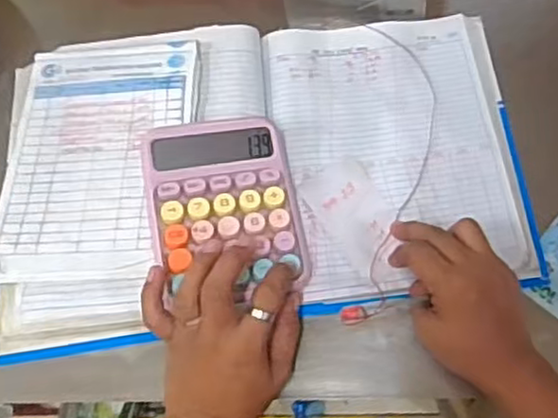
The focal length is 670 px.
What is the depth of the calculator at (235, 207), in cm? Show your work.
Edges: (240, 118), (240, 299)
Physical span ≈ 14.3 cm
Apparent span = 299 − 118 = 181 px
Distance from the camera = focal length × physical span ÷ apparent span = 670 × 14.3 ÷ 181 = 52.9 cm
